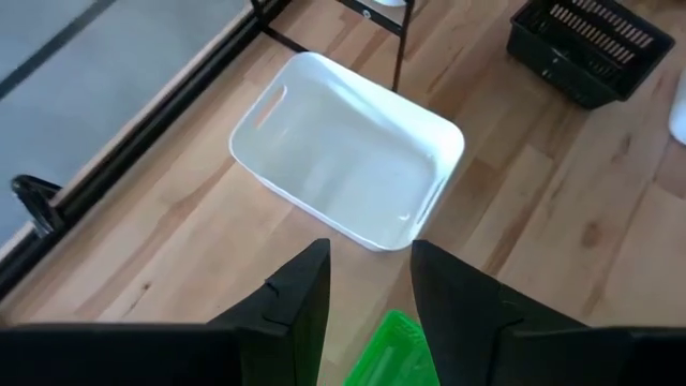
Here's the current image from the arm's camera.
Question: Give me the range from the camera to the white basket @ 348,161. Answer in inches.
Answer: about 16.0 in

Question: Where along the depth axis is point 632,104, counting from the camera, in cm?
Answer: about 43.3 cm

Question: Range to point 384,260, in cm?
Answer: about 37.6 cm

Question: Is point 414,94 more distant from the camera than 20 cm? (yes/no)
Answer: yes

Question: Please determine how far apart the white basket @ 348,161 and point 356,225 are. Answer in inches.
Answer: about 3.0 in

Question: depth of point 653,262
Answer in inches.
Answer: about 14.8 in

